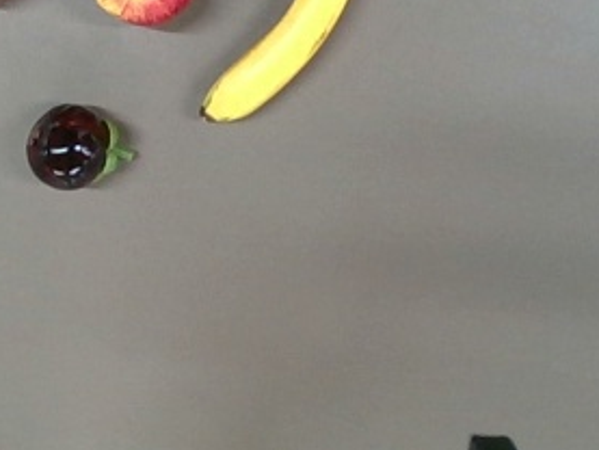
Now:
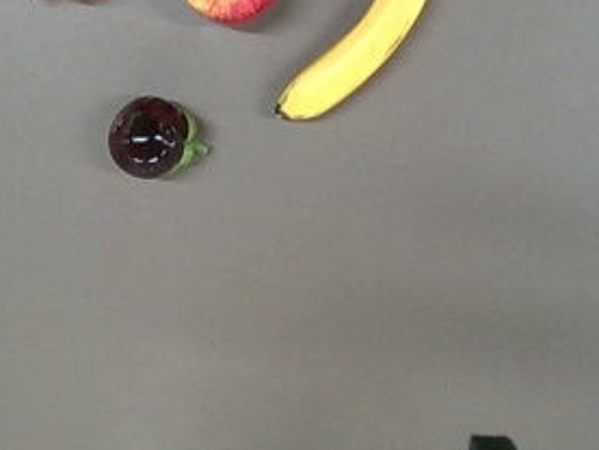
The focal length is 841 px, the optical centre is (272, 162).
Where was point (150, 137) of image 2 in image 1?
[69, 148]
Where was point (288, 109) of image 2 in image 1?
[213, 111]
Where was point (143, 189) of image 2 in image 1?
[68, 200]
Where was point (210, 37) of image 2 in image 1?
[128, 39]
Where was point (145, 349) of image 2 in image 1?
[82, 361]
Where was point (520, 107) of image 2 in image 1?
[453, 97]
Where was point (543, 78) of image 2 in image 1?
[476, 67]
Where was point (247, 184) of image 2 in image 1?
[176, 189]
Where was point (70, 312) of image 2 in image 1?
[1, 328]
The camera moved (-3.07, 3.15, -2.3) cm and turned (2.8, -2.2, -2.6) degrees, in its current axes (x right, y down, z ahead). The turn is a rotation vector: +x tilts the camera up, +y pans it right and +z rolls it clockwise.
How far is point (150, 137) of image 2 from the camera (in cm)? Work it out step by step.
Same point in image 1: (69, 148)
Lens distortion: small
With the camera's turn undone = (69, 148) rotated by (-2.8, 2.2, 2.6) degrees = (103, 181)
Disparity in x = 103 − 150 = -47 px
Pixels from centre = 103 − 272 = -169 px
Depth = (focal length × move right − pixels from centre × move ahead) / disparity = (841 × (-3.07) − (-169) × (-2.3)) / (-47) = (-2581.87 − 388.7) / (-47) = -2970.57 / (-47) = 63.2 cm
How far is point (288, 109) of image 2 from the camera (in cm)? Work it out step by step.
Same point in image 1: (213, 111)
Lens distortion: small
With the camera's turn undone = (213, 111) rotated by (-2.8, 2.2, 2.6) degrees = (247, 150)
Disparity in x = 247 − 288 = -41 px
Pixels from centre = 247 − 272 = -25 px
Depth = (focal length × move right − pixels from centre × move ahead) / disparity = (841 × (-3.07) − (-25) × (-2.3)) / (-41) = (-2581.87 − 57.5) / (-41) = -2639.37 / (-41) = 64.4 cm
